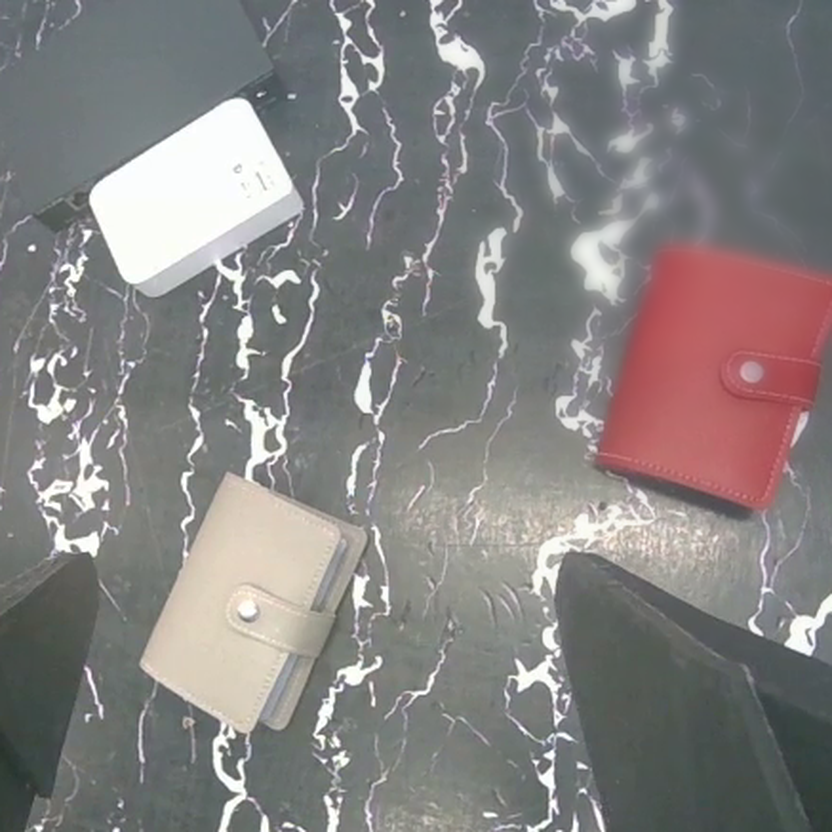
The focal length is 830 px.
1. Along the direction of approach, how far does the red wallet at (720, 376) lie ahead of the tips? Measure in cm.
Approx. 17.1 cm.
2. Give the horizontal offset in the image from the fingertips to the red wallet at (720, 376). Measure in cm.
Right 16.9 cm.
